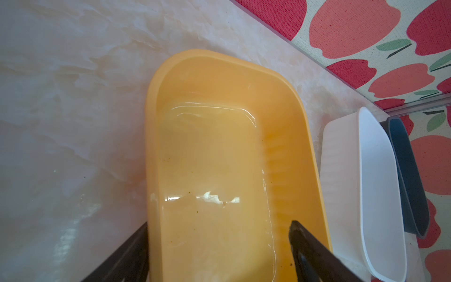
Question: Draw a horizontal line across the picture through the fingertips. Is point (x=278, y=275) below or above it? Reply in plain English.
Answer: In the picture, point (x=278, y=275) is below the fingertips.

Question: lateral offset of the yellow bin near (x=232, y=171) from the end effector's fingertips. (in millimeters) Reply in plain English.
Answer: Relative to the jaws, the side-to-side position of the yellow bin near (x=232, y=171) is 14 mm to the right.

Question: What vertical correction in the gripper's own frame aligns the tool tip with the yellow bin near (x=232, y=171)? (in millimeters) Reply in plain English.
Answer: In the end effector's frame, the vertical correction needed to align with the yellow bin near (x=232, y=171) is 27 mm down.

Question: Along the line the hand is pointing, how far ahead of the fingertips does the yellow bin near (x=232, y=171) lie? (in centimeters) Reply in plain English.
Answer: Moving straight along its axis, the tool tip reaches the level of the yellow bin near (x=232, y=171) after 8.6 cm.

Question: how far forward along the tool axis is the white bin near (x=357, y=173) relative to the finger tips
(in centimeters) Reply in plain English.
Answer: The approach depth from the fingertips to the white bin near (x=357, y=173) is about 11.5 cm.

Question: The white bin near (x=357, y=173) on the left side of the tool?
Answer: nope

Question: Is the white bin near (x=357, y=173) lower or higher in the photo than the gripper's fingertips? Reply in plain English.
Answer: In the photo, the white bin near (x=357, y=173) appears higher than the gripper's fingertips.

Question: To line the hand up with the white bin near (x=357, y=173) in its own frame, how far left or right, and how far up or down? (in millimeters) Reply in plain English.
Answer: To line the gripper up with the white bin near (x=357, y=173) in its own frame, it should move 195 mm to the right and 56 mm down.

